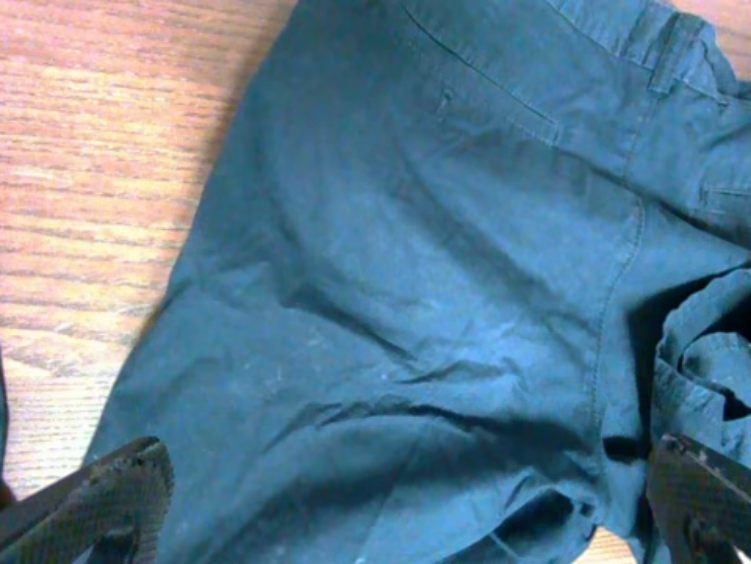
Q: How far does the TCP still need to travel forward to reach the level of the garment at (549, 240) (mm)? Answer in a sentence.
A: Only counting the approach direction, the garment at (549, 240) is forward of the fingertip plane by 207 millimeters.
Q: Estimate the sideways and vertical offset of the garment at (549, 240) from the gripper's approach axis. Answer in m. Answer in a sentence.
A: To center the garment at (549, 240) on the tool axis, the gripper moves 0.08 meters to the right and 0.04 meters down.
